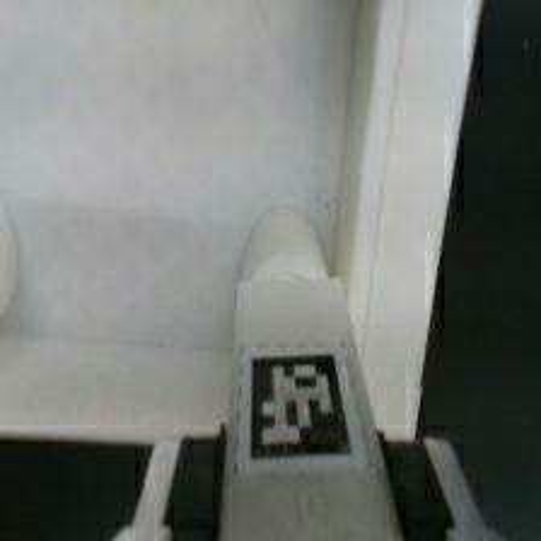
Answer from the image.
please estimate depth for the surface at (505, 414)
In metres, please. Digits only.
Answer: 0.170
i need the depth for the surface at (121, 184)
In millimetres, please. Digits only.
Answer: 138
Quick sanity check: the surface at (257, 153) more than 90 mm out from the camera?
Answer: yes
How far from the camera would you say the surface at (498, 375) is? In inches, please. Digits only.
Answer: 6.5
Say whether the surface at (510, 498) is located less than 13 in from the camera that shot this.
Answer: yes
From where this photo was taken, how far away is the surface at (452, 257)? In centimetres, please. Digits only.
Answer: 15.2
